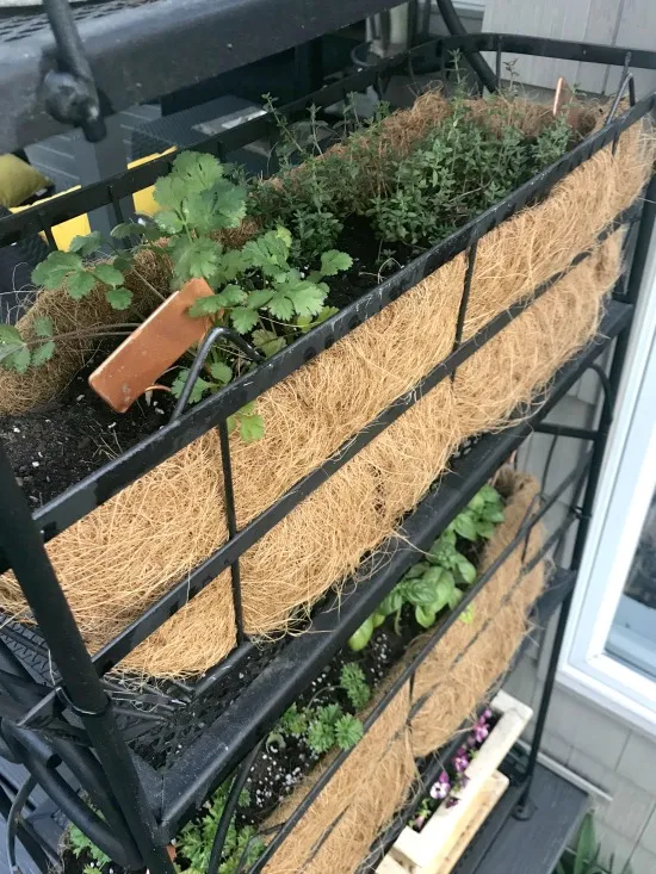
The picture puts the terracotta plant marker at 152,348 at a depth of 69.9 cm.
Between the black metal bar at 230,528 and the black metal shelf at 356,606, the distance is 20.8 cm.
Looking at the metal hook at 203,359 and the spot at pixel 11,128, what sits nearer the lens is the spot at pixel 11,128.
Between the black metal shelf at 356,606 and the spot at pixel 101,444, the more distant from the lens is the black metal shelf at 356,606.
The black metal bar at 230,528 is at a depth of 71.7 cm.
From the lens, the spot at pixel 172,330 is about 70.1 cm away.
